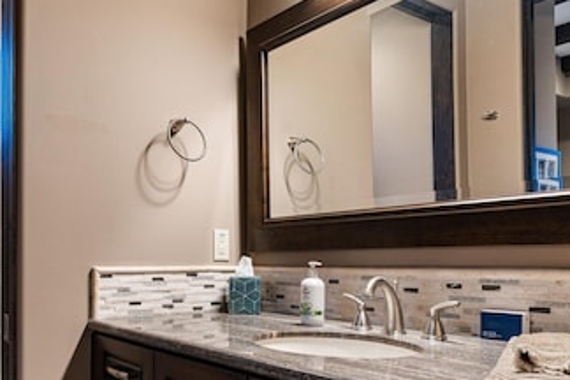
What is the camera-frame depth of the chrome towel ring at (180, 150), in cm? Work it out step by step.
Edge pixels: (185, 117), (185, 162)
True span parallel to the image plane ≈ 15.9 cm
Span in the image = 162 - 117 = 45 px
Focal length ≈ 490 px
Depth = focal length * true span / span in the image = 490 * 15.9 / 45 = 173.1 cm
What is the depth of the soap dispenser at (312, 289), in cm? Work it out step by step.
Edge pixels: (312, 260), (312, 326)
True span parallel to the image plane ≈ 20.0 cm
Span in the image = 326 - 260 = 66 px
Depth = focal length * true span / span in the image = 490 * 20.0 / 66 = 148.5 cm
